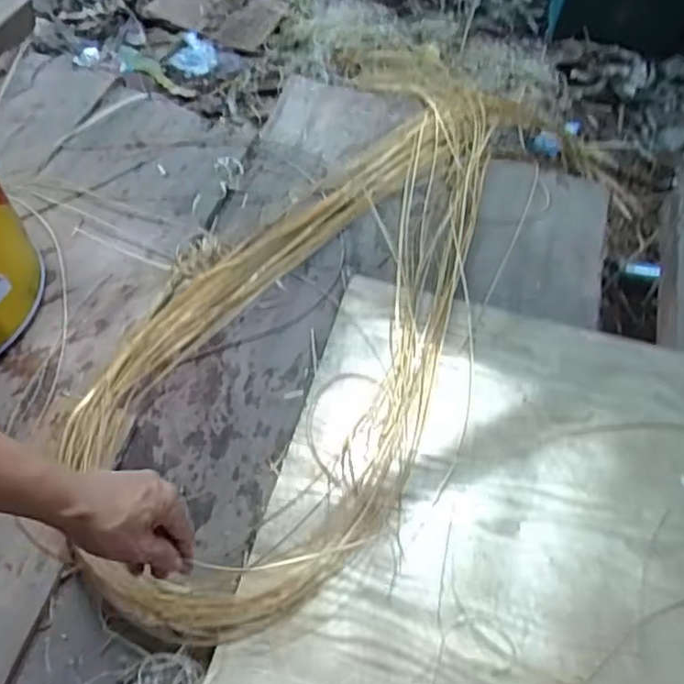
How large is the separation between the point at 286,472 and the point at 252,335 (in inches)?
7.51

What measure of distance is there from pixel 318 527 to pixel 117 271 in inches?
16.77

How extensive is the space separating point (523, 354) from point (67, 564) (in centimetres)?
56.1

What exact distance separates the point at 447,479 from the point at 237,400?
25.9 cm

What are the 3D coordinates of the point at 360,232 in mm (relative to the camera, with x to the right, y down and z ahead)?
(26, -154, 936)

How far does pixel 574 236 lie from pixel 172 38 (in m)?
1.04

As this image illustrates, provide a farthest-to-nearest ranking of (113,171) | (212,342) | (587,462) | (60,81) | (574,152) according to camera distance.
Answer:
(574,152)
(60,81)
(113,171)
(212,342)
(587,462)

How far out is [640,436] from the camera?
0.77m

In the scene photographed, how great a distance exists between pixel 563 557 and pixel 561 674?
113 mm

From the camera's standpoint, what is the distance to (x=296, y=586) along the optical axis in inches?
25.42

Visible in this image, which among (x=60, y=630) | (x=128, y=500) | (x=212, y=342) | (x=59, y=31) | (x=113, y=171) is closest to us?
(x=128, y=500)

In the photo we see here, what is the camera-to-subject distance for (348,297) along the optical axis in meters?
0.88

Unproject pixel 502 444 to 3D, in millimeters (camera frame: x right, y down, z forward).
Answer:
(183, 116, 759)

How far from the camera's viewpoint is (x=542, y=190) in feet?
3.26

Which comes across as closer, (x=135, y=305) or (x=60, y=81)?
(x=135, y=305)

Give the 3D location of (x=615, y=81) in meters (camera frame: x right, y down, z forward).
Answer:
(0.605, -0.576, 1.475)

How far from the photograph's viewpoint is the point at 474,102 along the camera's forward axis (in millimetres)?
1181

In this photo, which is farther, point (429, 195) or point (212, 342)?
point (429, 195)

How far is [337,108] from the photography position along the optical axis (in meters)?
1.08

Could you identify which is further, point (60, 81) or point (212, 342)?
point (60, 81)

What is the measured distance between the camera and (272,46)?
1.49 m

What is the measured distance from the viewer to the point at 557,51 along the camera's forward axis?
153.6 centimetres

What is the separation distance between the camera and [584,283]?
91.5 centimetres
